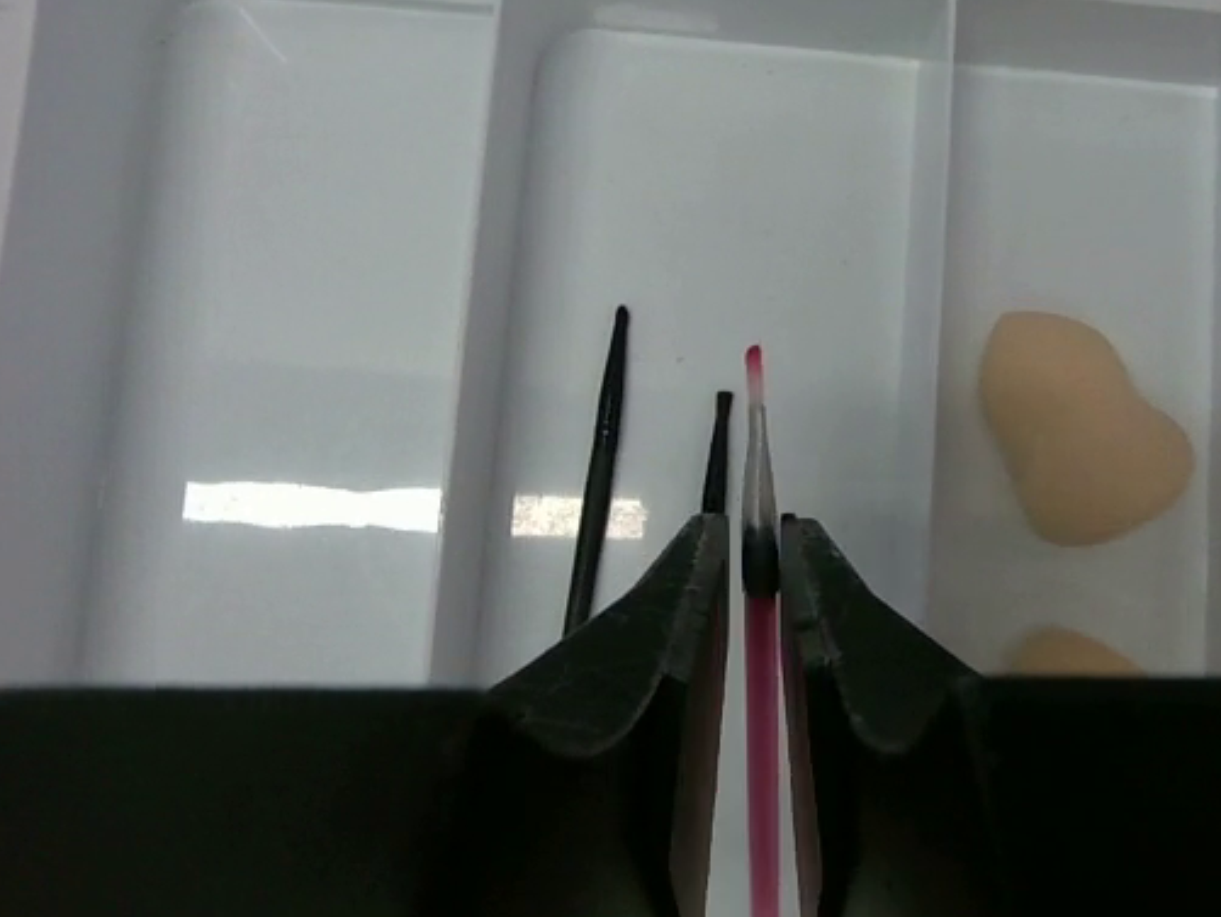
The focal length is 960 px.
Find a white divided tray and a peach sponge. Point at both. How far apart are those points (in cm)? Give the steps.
White divided tray: at (300, 259), depth ≈ 23.7 cm
Peach sponge: at (1083, 429), depth ≈ 21.2 cm
Gap in the image plane ≈ 19.0 cm
Depth gap = 23.7 - 21.2 = 2.5 cm
Distance = sqrt(gap in the image plane^2 + depth gap^2) = sqrt(19.0^2 + 2.5^2) = 19.2 cm
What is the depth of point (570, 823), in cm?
4.8
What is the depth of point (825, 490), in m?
0.235
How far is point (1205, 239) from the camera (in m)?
0.246
